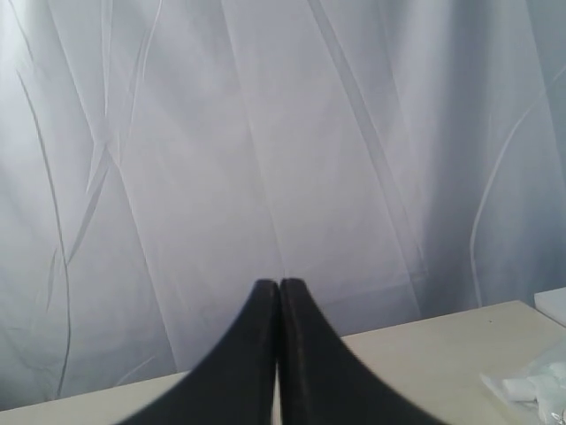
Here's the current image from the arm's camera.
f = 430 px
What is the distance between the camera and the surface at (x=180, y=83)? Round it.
~30 inches
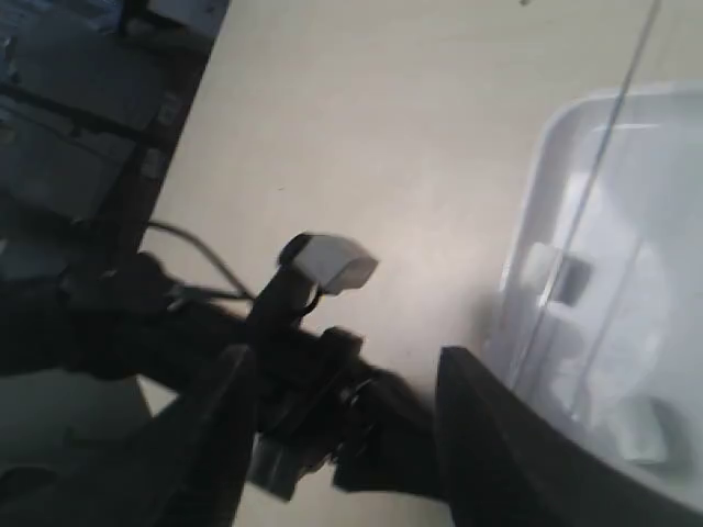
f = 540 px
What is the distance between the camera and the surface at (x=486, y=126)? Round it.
~14 inches
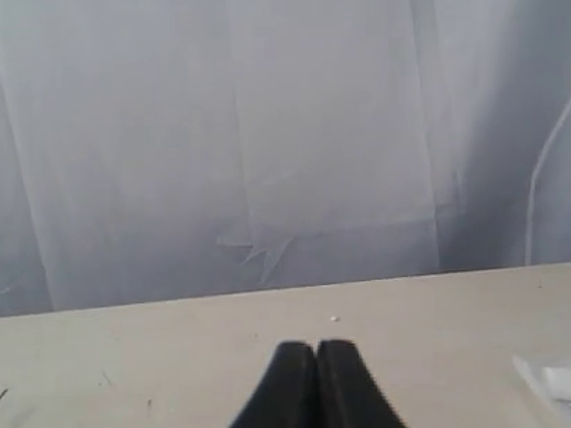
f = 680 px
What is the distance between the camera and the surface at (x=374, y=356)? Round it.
~23 inches
